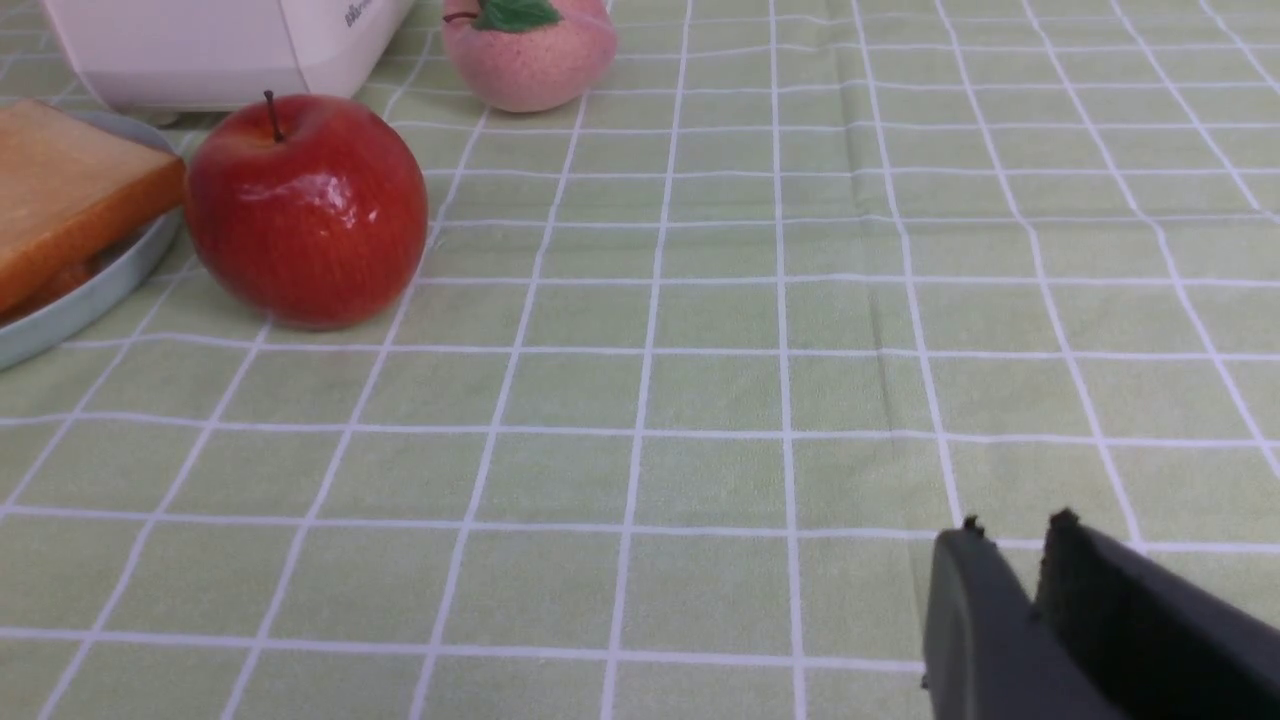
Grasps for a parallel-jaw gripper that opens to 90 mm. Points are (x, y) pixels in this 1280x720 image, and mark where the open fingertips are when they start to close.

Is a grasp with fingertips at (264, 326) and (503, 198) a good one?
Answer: No

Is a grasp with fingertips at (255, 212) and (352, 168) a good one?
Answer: No

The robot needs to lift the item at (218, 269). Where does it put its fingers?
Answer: [[182, 249], [412, 137]]

